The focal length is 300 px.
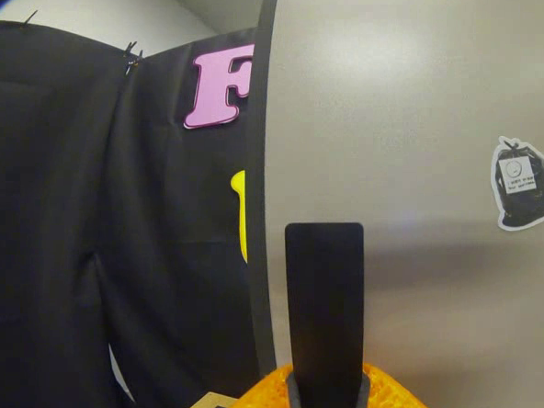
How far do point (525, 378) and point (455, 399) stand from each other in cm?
4.9

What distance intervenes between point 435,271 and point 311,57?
157 mm

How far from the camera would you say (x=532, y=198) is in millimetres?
108

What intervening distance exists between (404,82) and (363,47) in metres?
0.04

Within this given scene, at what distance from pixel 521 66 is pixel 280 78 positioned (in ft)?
0.50

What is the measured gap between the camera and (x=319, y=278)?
11.0 cm

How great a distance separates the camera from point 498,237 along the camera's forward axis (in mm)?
114

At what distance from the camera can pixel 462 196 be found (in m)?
0.12

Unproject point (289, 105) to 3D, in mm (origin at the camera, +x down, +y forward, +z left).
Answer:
(-65, 161, -8)

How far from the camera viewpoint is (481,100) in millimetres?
122

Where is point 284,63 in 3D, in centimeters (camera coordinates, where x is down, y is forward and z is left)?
(-10.0, 16.6, -0.3)

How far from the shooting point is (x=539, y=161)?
10.7 centimetres

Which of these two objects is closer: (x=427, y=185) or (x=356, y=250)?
(x=356, y=250)

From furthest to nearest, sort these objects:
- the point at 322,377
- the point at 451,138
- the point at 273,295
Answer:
the point at 273,295
the point at 451,138
the point at 322,377

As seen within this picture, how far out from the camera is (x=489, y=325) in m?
0.11

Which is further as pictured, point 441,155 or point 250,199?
point 250,199

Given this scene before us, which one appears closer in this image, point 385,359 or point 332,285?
point 332,285

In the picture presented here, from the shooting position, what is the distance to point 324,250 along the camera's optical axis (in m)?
0.11

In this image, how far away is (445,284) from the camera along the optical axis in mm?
123

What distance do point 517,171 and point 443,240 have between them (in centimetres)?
6.1

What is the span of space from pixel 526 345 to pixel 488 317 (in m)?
0.04

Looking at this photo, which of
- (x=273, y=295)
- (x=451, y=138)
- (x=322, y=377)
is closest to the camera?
(x=322, y=377)

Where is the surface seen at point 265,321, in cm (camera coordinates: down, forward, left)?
(7.5, 15.5, 0.6)
